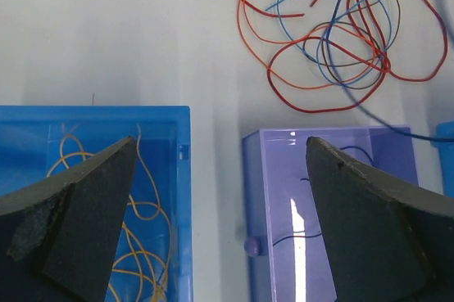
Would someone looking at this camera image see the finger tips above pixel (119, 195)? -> Yes.
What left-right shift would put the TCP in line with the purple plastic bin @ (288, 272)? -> About 0.073 m right, I think.
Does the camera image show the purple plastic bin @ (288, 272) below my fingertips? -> Yes.
